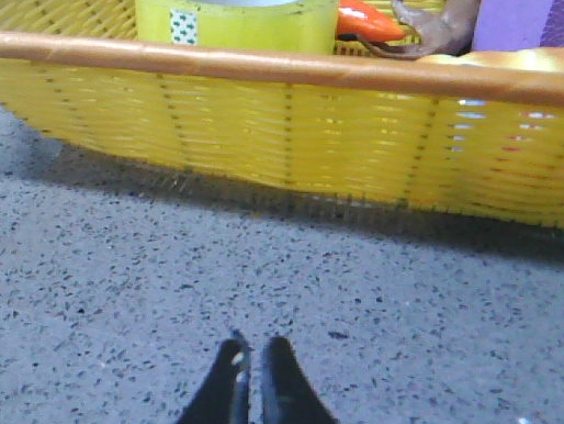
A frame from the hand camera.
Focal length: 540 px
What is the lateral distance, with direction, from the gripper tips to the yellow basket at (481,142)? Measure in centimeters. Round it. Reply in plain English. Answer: The side-to-side move that centers the gripper on the yellow basket at (481,142) is 7 cm to the right.
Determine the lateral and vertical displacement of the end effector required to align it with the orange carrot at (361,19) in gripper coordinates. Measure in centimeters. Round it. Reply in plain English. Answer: In the gripper's frame, pointing the fingers straight at the orange carrot at (361,19) calls for a shift of 7 cm to the right and 8 cm up.
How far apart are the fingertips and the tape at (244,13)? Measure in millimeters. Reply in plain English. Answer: The gap from the gripper tips to the tape at (244,13) is around 189 mm.
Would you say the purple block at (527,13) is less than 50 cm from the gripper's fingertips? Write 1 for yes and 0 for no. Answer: 1
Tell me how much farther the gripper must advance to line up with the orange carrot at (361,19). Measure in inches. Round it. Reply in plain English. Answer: Projected onto the approach axis, the distance from the fingertips to the orange carrot at (361,19) comes to 10 in.
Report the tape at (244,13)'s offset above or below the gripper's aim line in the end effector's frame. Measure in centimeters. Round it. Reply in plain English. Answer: The TCP, moving up or down in the tool frame to center on the tape at (244,13), needs to go 8 cm up.
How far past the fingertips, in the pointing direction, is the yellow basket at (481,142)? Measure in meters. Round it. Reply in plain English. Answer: Along the tool axis, the yellow basket at (481,142) sits beyond the tool tip by 0.07 m.
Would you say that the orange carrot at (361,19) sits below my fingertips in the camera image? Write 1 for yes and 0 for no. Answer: 0.
